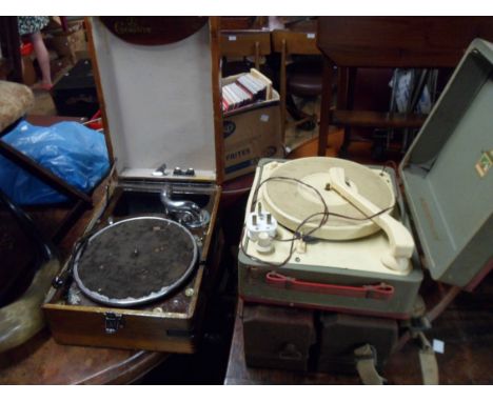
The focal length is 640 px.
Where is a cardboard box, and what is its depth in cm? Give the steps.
Position in the image: (251, 135)
Edges: (233, 178), (272, 89)
Size in pixels = √((272 - 233)² + (178 - 89)²) = 97 px
Real size ≈ 26.1 cm
Distance from the camera = focal length · real size / size in pixels = 640 · 26.1 / 97 = 172.2 cm
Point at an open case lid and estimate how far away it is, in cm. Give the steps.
Position in the image: (159, 95)
Edges: (136, 17), (182, 177)
Size in pixels = √((182 - 136)² + (177 - 17)²) = 166 px
Real size ≈ 38.4 cm
Distance from the camera = focal length · real size / size in pixels = 640 · 38.4 / 166 = 148.0 cm
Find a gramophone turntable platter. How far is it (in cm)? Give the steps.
Position in the image: (310, 201)
Edges: (260, 189), (393, 203)
Size in pixels = √((393 - 260)² + (203 - 189)²) = 134 px
Real size ≈ 23.5 cm
Distance from the camera = focal length · real size / size in pixels = 640 · 23.5 / 134 = 112.2 cm
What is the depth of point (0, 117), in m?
1.425
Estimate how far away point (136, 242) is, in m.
1.372
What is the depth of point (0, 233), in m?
1.648
